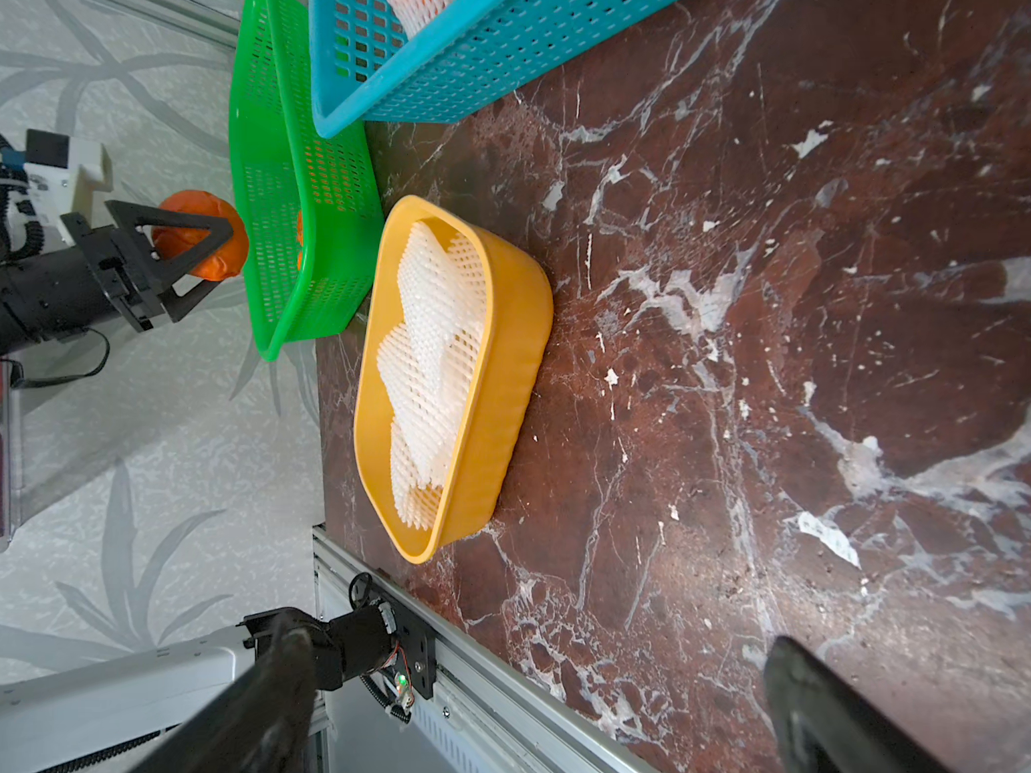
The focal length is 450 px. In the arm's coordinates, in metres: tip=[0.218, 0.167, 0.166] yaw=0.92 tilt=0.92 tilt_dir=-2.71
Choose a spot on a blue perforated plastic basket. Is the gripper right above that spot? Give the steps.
Blue perforated plastic basket: pixel (497, 38)
Going straight down, the gripper lands at: (811, 501)
Gap right in the picture: about -0.138 m
Gap up in the picture: about 0.216 m
Picture right, in the arm's axes = (cos(yaw), sin(yaw)) = (cos(0.92), sin(0.92)) = (0.606, 0.796)
Picture up, in the arm's axes = (-sin(yaw), cos(yaw)) = (-0.796, 0.606)
Move = gap right * picture right + gap up * picture up = -0.138 * (0.606, 0.796) + 0.216 * (-0.796, 0.606) = (-0.256, 0.021) m
Goal = tip + move = (0.218, 0.167) + (-0.256, 0.021) = (-0.038, 0.188) m
Distance to move = sqrt((-0.256)^2 + 0.021^2) = 0.257 m
Lined up (within 0.02 m)? 0.257 >= 0.02, so no
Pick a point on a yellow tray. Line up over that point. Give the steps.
Yellow tray: pixel (519, 297)
Going straight down, the gripper lands at: (811, 501)
Gap right in the picture: about -0.150 m
Gap up in the picture: about 0.092 m
Picture right, in the arm's axes = (cos(yaw), sin(yaw)) = (cos(0.92), sin(0.92)) = (0.606, 0.796)
Picture up, in the arm's axes = (-sin(yaw), cos(yaw)) = (-0.796, 0.606)
Move = gap right * picture right + gap up * picture up = -0.150 * (0.606, 0.796) + 0.092 * (-0.796, 0.606) = (-0.164, -0.064) m
Goal = tip + move = (0.218, 0.167) + (-0.164, -0.064) = (0.054, 0.103) m
Distance to move = sqrt((-0.164)^2 + (-0.064)^2) = 0.176 m
Lined up before the move (within 0.02 m)? 0.176 >= 0.02, so no
